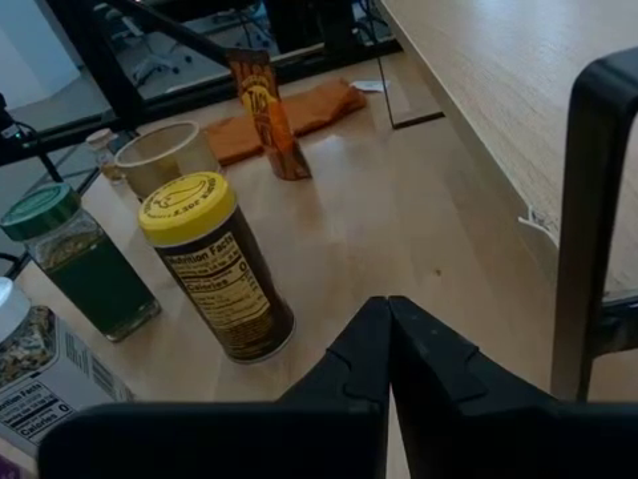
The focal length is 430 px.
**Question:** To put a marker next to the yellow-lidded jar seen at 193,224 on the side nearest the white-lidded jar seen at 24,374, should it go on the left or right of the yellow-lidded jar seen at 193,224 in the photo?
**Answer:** Left

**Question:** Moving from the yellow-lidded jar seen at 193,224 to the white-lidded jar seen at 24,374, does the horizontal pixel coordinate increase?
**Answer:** No

